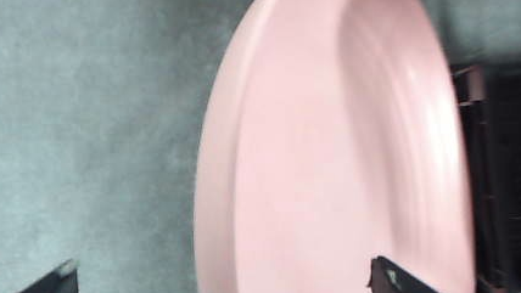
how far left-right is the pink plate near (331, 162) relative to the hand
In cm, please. 5cm to the right
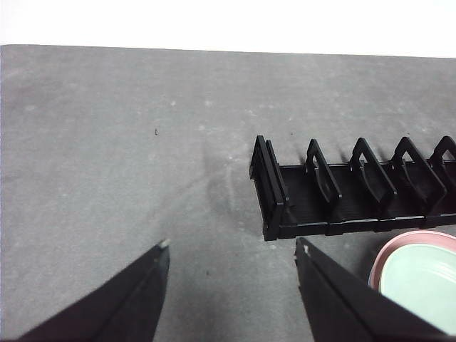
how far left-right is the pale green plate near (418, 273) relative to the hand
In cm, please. 23cm to the right
